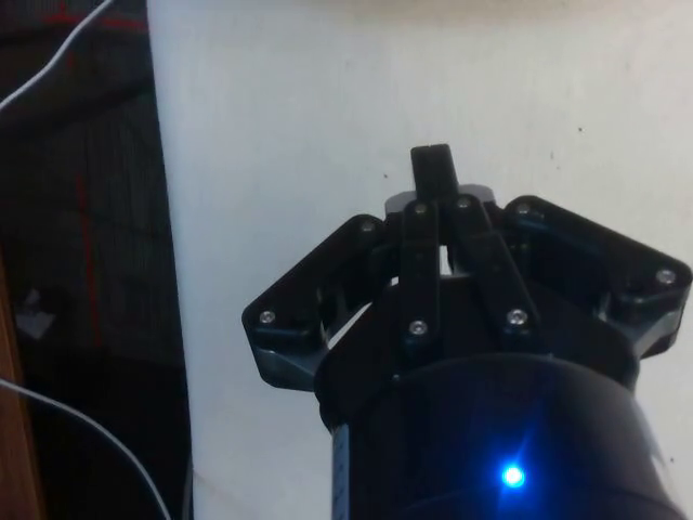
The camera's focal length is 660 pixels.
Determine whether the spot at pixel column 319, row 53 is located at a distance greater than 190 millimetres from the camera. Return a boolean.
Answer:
true
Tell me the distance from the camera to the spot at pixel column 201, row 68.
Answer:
approx. 470 millimetres
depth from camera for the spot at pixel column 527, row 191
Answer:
approx. 465 millimetres
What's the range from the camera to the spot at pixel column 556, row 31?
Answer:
approx. 419 millimetres
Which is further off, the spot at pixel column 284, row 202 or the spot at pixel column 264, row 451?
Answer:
the spot at pixel column 264, row 451
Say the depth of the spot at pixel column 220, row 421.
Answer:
approx. 610 millimetres
